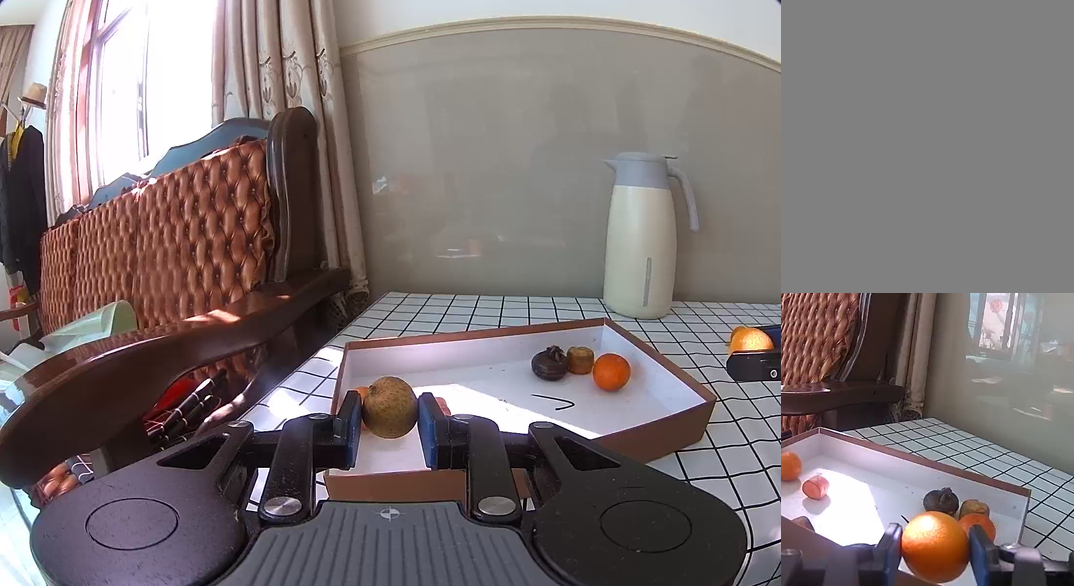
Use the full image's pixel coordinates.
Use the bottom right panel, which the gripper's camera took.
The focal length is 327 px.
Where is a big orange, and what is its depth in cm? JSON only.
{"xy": [936, 546], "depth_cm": 12.2}
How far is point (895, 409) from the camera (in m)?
0.860
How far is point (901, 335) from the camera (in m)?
0.797
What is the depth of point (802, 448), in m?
0.463
